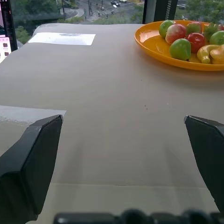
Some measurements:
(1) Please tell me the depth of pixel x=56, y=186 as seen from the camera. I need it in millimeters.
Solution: About 133 mm
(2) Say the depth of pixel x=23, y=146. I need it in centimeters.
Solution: About 6.7 cm
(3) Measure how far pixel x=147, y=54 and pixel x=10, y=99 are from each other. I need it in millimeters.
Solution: About 222 mm
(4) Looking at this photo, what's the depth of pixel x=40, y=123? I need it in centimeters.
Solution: About 8.7 cm
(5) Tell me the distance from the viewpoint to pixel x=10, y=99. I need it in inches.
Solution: About 8.5 in
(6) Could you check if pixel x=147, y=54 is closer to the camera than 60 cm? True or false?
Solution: True
